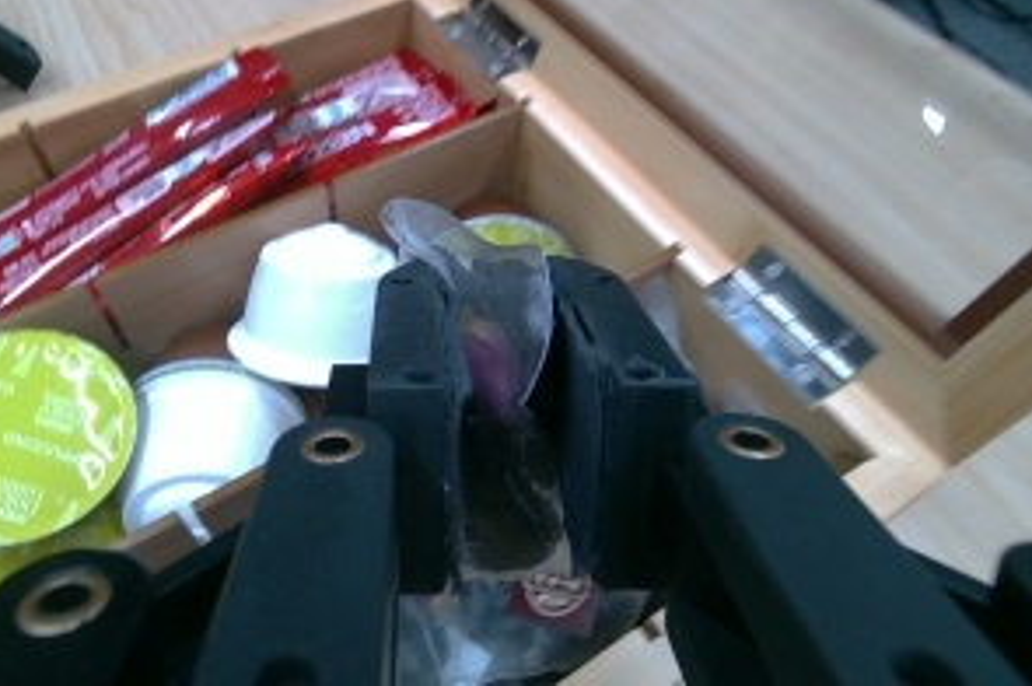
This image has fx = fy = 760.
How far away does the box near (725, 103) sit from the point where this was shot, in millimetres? It's roughly 217 millimetres from the lens.
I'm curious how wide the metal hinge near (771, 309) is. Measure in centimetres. Probably around 2.1 centimetres.
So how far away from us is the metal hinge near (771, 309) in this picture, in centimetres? Roughly 19.4 centimetres from the viewpoint.
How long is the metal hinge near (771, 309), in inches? Looks like 1.5 inches.
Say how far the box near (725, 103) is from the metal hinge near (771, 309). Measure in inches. I'd say 2.5 inches.
